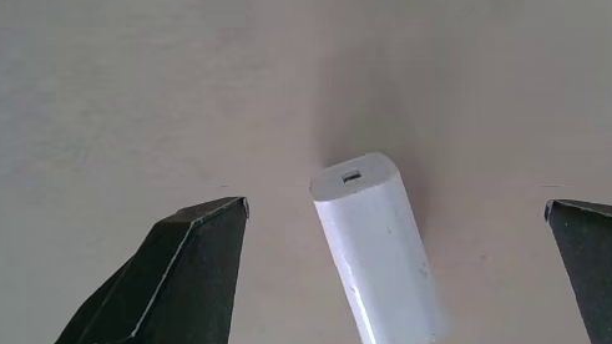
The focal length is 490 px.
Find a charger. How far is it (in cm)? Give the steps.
Position in the image: (377, 256)
Endpoints: (341, 281), (424, 252)
Size in pixels = √((424 - 341)² + (281 - 252)²) = 88 px
Actual size ≈ 2.4 cm
Depth = focal length × actual size / size in pixels = 490 × 2.4 / 88 = 13.4 cm
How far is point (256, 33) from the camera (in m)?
0.141
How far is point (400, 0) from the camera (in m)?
0.144
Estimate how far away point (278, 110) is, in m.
0.147
